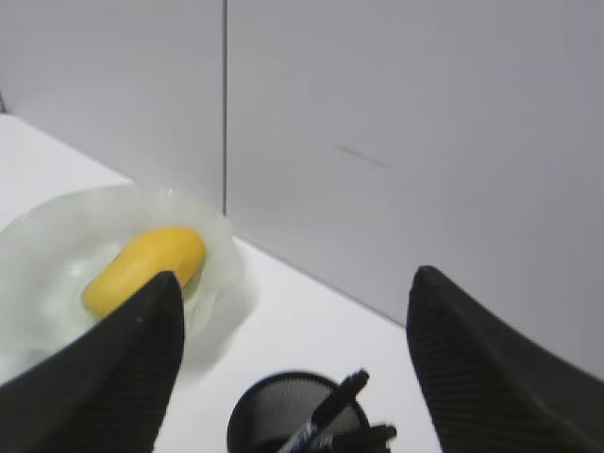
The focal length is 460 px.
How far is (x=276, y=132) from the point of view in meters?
0.40

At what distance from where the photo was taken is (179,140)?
1.589 ft

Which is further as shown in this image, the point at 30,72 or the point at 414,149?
the point at 30,72

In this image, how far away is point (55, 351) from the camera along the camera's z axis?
0.36 meters

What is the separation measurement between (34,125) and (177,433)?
50.5 cm

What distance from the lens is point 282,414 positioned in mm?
298

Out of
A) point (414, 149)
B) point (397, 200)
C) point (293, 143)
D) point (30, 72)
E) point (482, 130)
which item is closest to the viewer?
point (482, 130)

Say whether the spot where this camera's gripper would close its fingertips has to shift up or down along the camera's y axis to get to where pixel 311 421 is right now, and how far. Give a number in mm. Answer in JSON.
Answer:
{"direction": "down", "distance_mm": 103}

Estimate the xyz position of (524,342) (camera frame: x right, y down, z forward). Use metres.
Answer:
(0.040, 0.024, 0.085)

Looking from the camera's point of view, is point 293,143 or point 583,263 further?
point 293,143

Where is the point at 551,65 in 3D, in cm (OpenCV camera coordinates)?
(13.9, -8.1, 26.2)

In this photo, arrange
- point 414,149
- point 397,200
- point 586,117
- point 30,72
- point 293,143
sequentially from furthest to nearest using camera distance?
point 30,72 > point 293,143 > point 397,200 > point 414,149 > point 586,117

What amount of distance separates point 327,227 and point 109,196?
22.5 cm

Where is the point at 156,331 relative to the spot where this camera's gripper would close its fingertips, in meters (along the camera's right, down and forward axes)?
(-0.030, 0.001, -0.022)

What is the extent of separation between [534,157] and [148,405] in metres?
0.27

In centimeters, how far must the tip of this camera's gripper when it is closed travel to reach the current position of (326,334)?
31.2

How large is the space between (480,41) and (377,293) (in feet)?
0.79

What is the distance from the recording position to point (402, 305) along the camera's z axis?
424mm

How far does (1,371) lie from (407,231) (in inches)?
13.24

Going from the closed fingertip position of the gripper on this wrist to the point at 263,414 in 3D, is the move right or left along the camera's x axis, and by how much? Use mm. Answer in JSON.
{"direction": "left", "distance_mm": 24}

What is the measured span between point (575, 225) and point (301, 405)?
210 millimetres

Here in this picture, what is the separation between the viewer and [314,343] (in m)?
0.41

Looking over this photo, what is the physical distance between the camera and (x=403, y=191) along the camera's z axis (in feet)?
1.18

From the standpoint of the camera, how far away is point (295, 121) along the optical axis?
0.38m

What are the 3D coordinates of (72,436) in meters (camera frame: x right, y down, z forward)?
(-0.032, 0.031, 0.064)

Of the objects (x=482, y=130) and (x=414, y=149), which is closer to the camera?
(x=482, y=130)

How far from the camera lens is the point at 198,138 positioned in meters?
0.47
